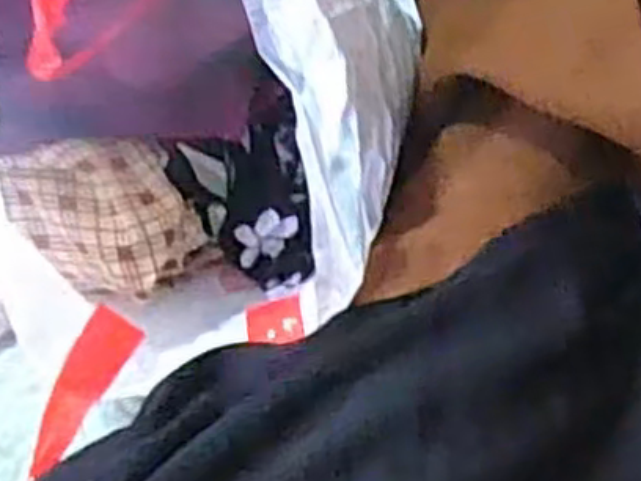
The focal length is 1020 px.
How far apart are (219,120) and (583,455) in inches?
10.16

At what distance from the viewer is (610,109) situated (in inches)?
20.33

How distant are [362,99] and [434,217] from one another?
7.5cm

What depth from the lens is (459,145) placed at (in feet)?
1.861

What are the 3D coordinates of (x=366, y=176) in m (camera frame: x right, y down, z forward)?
(0.027, -0.035, 0.555)

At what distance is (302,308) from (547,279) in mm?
129

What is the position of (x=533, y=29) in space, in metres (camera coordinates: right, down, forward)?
(0.117, -0.116, 0.543)

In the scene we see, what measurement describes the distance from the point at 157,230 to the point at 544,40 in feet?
0.747

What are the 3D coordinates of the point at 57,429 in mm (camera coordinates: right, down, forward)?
(-122, 89, 535)

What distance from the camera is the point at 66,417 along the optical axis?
53.8 cm

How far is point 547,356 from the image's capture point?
49.5 centimetres

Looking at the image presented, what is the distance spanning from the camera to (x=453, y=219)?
54.9 cm

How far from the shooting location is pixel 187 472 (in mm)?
485

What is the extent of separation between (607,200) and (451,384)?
0.141 meters

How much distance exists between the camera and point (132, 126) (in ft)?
1.855

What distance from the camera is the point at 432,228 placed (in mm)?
551

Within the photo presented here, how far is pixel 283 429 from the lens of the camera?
0.494m
